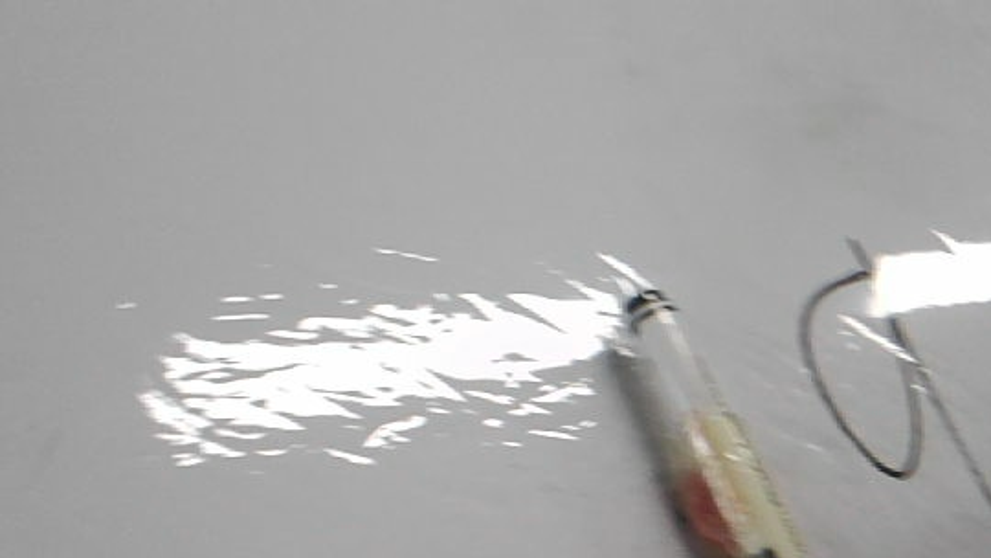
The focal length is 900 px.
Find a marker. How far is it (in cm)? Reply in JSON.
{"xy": [736, 514], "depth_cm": 23.6}
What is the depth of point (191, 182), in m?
0.252
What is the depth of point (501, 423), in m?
0.244
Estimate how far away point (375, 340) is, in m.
0.245
